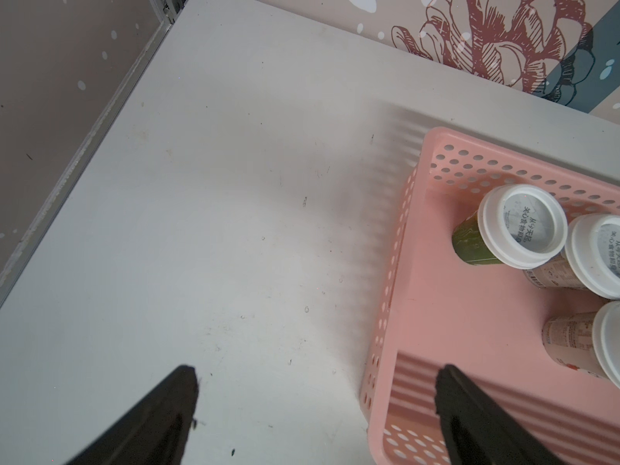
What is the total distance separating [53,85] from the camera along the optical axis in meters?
0.299

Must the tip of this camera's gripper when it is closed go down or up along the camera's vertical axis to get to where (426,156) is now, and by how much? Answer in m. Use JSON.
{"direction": "up", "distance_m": 0.112}

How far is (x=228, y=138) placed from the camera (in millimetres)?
312

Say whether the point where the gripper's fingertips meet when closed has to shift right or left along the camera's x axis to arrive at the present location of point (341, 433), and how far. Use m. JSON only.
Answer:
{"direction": "right", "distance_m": 0.027}

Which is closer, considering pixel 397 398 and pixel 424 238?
pixel 397 398

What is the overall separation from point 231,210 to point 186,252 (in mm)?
62

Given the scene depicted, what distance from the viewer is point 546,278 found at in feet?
0.863

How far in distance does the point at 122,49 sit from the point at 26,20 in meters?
0.114

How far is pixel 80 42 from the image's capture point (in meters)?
0.311

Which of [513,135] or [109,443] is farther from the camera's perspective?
[513,135]

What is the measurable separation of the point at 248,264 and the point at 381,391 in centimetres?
16.5

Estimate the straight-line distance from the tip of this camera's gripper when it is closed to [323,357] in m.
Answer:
0.175

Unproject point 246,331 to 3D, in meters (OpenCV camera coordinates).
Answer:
(-0.062, 0.090, 0.260)

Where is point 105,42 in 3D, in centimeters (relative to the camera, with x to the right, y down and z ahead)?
(-26.2, -22.9, 33.7)

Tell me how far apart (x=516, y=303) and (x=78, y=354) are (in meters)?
0.441

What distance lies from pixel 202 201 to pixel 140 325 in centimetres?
12.8

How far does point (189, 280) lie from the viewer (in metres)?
0.269

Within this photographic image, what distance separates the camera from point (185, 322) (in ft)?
0.851

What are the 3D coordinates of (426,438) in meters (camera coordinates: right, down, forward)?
(0.100, 0.166, 0.226)

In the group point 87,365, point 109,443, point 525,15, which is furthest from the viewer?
point 525,15

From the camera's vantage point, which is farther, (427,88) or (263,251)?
(427,88)

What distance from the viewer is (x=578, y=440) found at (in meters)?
0.252

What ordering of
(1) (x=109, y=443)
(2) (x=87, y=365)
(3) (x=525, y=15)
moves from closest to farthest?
(1) (x=109, y=443), (2) (x=87, y=365), (3) (x=525, y=15)

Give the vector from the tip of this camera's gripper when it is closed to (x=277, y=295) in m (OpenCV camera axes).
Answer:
(-0.036, 0.012, 0.174)

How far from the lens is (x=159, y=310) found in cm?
26.1

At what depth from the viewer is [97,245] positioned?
27.3 centimetres

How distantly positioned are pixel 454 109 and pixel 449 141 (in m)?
0.144
